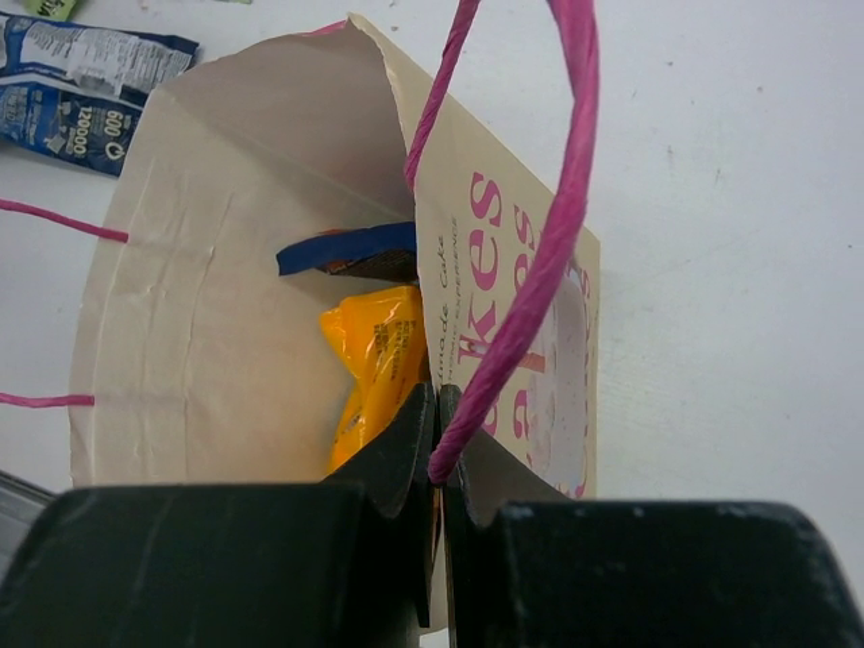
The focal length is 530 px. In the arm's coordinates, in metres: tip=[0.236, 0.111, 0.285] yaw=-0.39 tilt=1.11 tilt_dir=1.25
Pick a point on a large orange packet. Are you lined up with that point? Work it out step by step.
Large orange packet: pixel (378, 351)
Spot straight below the gripper: (488, 434)
Offset right in the image ≈ -0.047 m
Offset up in the image ≈ 0.035 m
Image right, in the arm's axes = (cos(yaw), sin(yaw)) = (cos(-0.39), sin(-0.39)) = (0.925, -0.380)
Image up, in the arm's axes = (-sin(yaw), cos(yaw)) = (0.380, 0.925)
Move = offset right * image right + offset up * image up = -0.047 * (0.925, -0.380) + 0.035 * (0.380, 0.925) = (-0.030, 0.050) m
Goal = tip + move = (0.236, 0.111) + (-0.030, 0.050) = (0.206, 0.161) m
Distance to move = sqrt((-0.030)^2 + 0.050^2) = 0.058 m
Lined up (within 0.02 m)? 0.058 >= 0.02, so no
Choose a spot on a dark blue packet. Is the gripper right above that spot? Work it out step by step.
Dark blue packet: pixel (351, 250)
Spot straight below the gripper: (488, 434)
Offset right in the image ≈ -0.057 m
Offset up in the image ≈ 0.083 m
Image right, in the arm's axes = (cos(yaw), sin(yaw)) = (cos(-0.39), sin(-0.39)) = (0.925, -0.380)
Image up, in the arm's axes = (-sin(yaw), cos(yaw)) = (0.380, 0.925)
Move = offset right * image right + offset up * image up = -0.057 * (0.925, -0.380) + 0.083 * (0.380, 0.925) = (-0.021, 0.098) m
Goal = tip + move = (0.236, 0.111) + (-0.021, 0.098) = (0.215, 0.209) m
Distance to move = sqrt((-0.021)^2 + 0.098^2) = 0.100 m
Lined up (within 0.02 m)? 0.100 >= 0.02, so no
